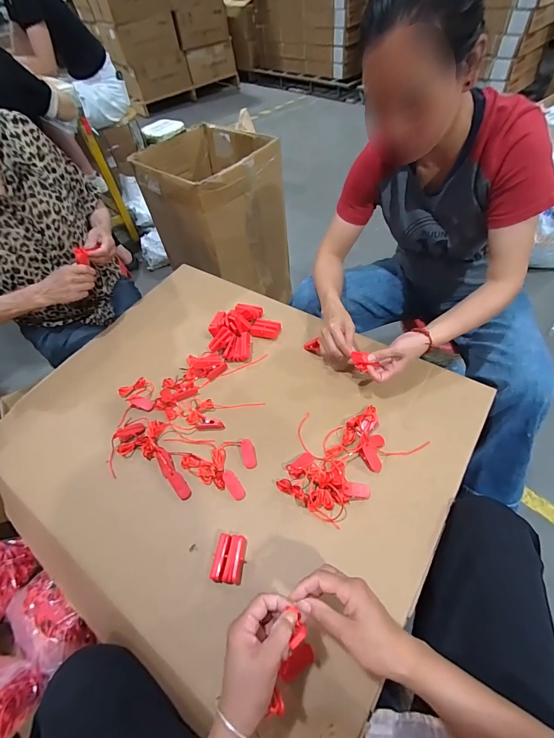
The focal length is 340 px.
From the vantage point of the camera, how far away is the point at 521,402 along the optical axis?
0.626 metres

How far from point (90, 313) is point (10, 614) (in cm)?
67.1

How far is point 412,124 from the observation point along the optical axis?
0.523 m

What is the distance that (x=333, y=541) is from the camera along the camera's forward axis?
0.506 meters

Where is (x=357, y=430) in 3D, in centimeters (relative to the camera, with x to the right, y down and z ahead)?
(14.2, 10.8, 59.3)

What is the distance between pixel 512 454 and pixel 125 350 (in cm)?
86.7

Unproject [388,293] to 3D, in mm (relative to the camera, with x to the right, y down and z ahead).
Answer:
(285, -193, 858)

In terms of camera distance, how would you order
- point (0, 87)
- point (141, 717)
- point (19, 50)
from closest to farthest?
1. point (141, 717)
2. point (0, 87)
3. point (19, 50)

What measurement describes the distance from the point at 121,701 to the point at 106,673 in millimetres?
39

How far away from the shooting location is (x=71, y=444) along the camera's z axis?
0.637 metres

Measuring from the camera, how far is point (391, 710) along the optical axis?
0.435 metres

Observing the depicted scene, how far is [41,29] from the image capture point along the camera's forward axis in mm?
1559

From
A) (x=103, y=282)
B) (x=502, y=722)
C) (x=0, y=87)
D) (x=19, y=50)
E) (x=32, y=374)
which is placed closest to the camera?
(x=502, y=722)

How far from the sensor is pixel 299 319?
0.790 meters

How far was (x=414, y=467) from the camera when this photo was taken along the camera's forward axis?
0.567m

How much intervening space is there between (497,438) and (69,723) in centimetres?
82.3

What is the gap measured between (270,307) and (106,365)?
400 mm

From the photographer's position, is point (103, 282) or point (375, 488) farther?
point (103, 282)

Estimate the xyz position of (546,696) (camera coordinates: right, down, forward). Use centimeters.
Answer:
(29.6, 36.0, 37.0)

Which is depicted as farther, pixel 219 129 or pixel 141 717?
pixel 219 129

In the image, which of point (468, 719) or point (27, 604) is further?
point (27, 604)

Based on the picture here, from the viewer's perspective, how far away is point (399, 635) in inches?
13.39

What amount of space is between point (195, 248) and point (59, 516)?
816 millimetres
